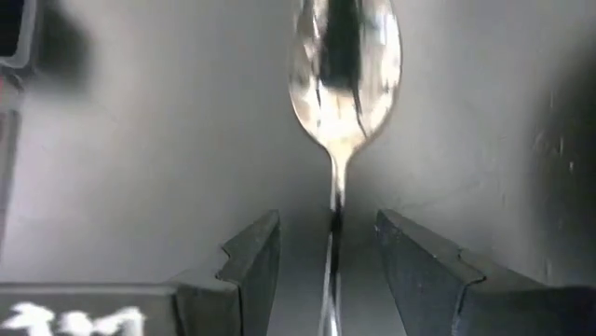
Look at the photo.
The estimated depth of the silver spoon at [344, 56] from the camera is 12 centimeters.
Looking through the camera, point [125, 82] is about 15 centimeters away.
The camera sees point [345, 176] at a depth of 13 centimeters.
Of point [86, 130] and point [380, 280], the camera is closer to point [380, 280].
The distance between the lens and point [464, 118] is 12 centimeters.
From the look of it, point [210, 27] is 14 centimeters from the camera.
From the viewpoint of this photo, point [54, 176] is 15 centimeters away.
